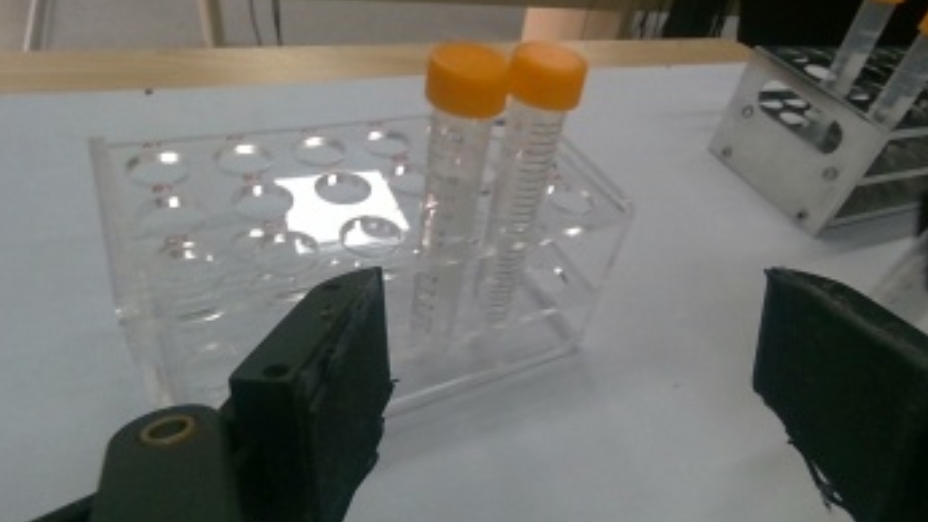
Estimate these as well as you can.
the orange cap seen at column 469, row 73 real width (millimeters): 19
